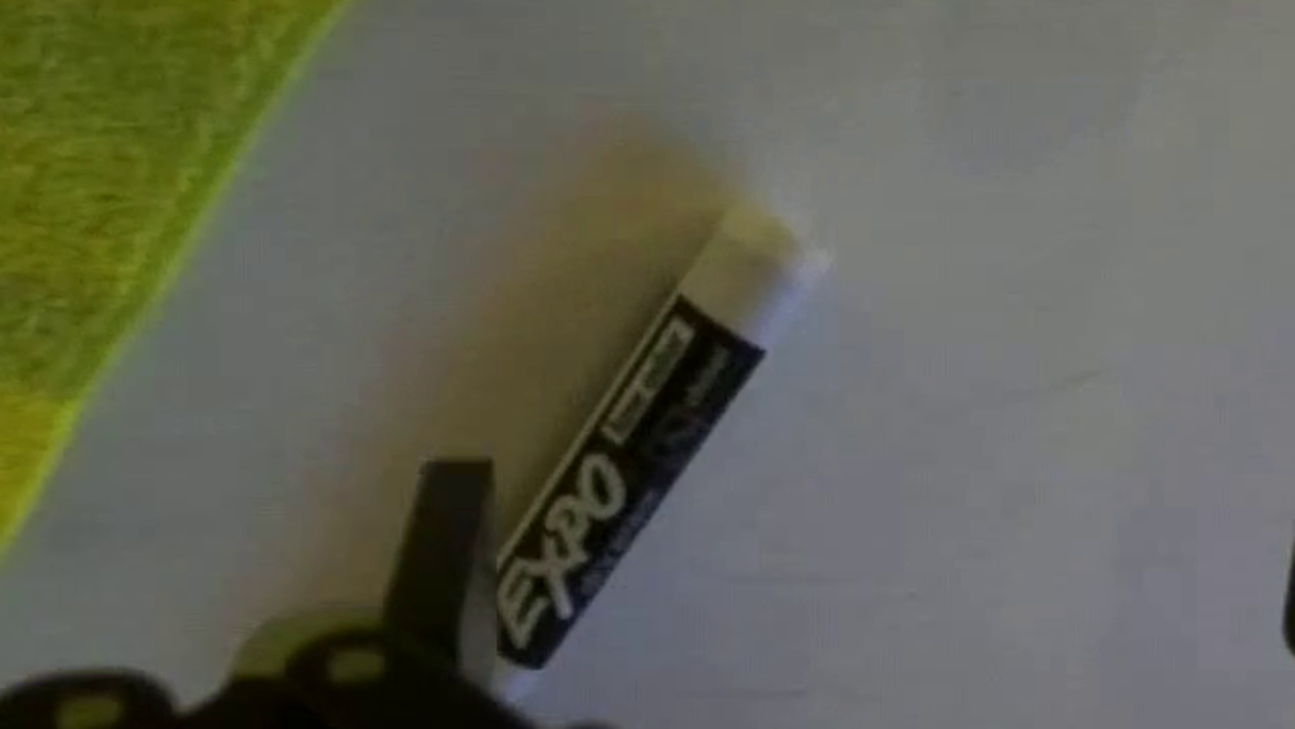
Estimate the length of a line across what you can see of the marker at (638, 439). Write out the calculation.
Real size ~ 1.8 cm
Opposite edges: (593, 408), (683, 471)
Apparent size = sqrt((683 - 593)**2 + (471 - 408)**2) = 110 px
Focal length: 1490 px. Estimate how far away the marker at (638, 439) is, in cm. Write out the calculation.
Depth = focal length * real size / apparent size = 1490 * 1.8 / 110 = 24.4 cm
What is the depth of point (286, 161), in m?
0.220
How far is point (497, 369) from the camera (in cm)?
23.9
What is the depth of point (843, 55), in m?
0.236
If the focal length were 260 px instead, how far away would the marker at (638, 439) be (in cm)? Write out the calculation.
Depth = focal length * real size / apparent size = 260 * 1.8 / 110 = 4.3 cm
